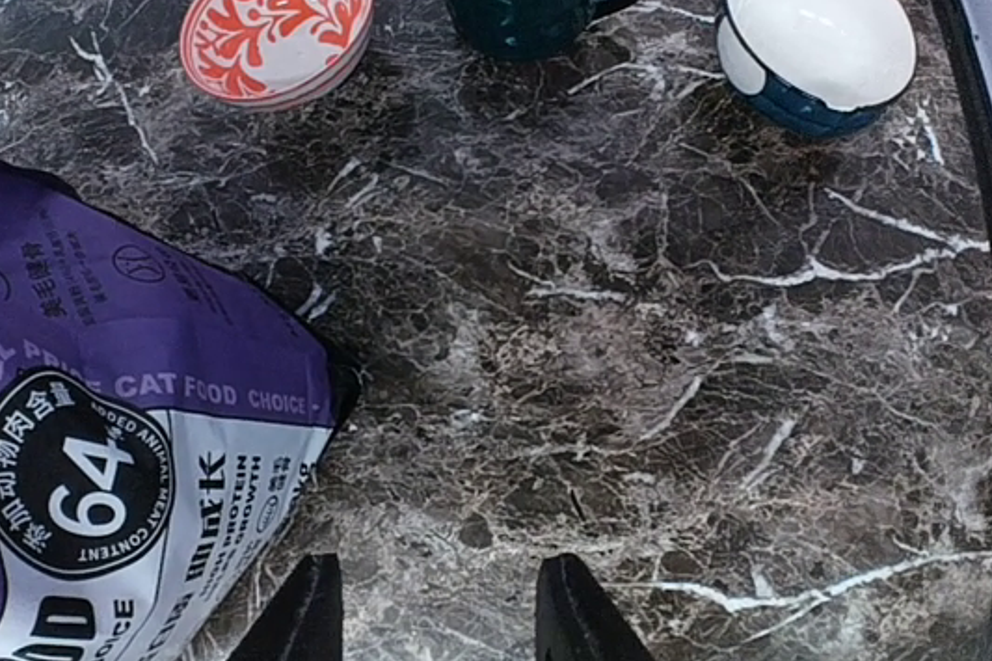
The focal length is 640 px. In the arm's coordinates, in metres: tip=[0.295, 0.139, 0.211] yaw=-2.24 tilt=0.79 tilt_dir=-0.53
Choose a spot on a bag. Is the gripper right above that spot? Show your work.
Bag: pixel (95, 418)
Where the gripper would land: (499, 512)
Error right in the picture ≈ -0.095 m
Error up in the picture ≈ 0.028 m
Picture right, in the arm's axes = (cos(yaw), sin(yaw)) = (cos(-2.24), sin(-2.24)) = (-0.620, -0.784)
Picture up, in the arm's axes = (-sin(yaw), cos(yaw)) = (0.784, -0.620)
Move = error right * picture right + error up * picture up = -0.095 * (-0.620, -0.784) + 0.028 * (0.784, -0.620) = (0.081, 0.057) m
Goal = tip + move = (0.295, 0.139) + (0.081, 0.057) = (0.376, 0.196) m
Length of the move = sqrt(0.081^2 + 0.057^2) = 0.099 m
Lined up (within 0.02 m)? 0.099 >= 0.02, so no
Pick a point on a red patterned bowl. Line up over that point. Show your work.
Red patterned bowl: pixel (274, 34)
Where the gripper would land: (499, 512)
Error right in the picture ≈ -0.128 m
Error up in the picture ≈ 0.273 m
Picture right, in the arm's axes = (cos(yaw), sin(yaw)) = (cos(-2.24), sin(-2.24)) = (-0.620, -0.784)
Picture up, in the arm's axes = (-sin(yaw), cos(yaw)) = (0.784, -0.620)
Move = error right * picture right + error up * picture up = -0.128 * (-0.620, -0.784) + 0.273 * (0.784, -0.620) = (0.293, -0.069) m
Goal = tip + move = (0.295, 0.139) + (0.293, -0.069) = (0.588, 0.070) m
Length of the move = sqrt(0.293^2 + (-0.069)^2) = 0.301 m
Lined up already (within 0.02 m)? 0.301 >= 0.02, so no
